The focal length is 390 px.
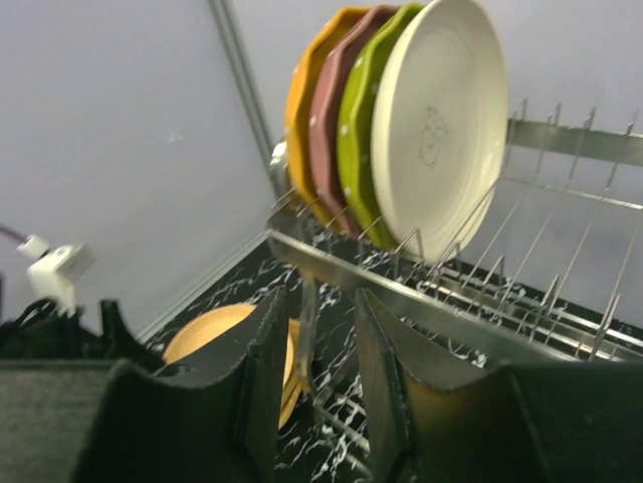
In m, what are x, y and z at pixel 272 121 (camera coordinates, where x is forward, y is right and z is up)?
(0.858, -0.115, 0.271)

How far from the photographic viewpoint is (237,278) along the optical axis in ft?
2.742

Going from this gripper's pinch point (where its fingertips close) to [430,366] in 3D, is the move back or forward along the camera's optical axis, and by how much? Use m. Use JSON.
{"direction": "back", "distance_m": 0.074}

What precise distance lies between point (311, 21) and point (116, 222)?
0.494m

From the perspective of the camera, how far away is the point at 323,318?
71.6 cm

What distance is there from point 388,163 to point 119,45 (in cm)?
60.0

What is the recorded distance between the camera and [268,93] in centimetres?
80.8

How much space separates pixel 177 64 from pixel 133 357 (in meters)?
0.530

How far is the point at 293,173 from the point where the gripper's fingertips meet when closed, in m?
0.179

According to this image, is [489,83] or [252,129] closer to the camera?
[489,83]

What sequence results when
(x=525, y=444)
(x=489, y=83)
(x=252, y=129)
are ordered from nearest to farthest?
(x=525, y=444) < (x=489, y=83) < (x=252, y=129)

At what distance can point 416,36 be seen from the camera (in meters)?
0.264

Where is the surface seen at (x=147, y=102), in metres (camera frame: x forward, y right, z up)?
(0.691, -0.316, 0.254)

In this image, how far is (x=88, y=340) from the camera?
41.4cm

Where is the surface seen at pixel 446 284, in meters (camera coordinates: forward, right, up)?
(0.644, 0.198, -0.063)

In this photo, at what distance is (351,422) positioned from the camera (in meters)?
0.569

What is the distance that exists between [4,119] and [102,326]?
38.0 cm

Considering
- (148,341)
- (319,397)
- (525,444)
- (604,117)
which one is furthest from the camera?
(148,341)

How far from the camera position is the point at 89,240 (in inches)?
27.59

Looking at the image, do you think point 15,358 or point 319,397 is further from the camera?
point 319,397

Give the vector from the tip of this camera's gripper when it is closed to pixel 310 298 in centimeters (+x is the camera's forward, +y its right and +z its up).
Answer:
(29.7, -1.5, -4.0)

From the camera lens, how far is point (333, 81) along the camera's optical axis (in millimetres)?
268

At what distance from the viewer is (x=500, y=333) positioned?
22.2 cm

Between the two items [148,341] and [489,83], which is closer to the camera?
[489,83]

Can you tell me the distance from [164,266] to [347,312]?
407 mm

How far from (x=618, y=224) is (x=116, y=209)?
79.8cm

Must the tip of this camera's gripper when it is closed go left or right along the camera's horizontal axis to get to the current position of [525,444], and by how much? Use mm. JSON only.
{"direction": "right", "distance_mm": 17}
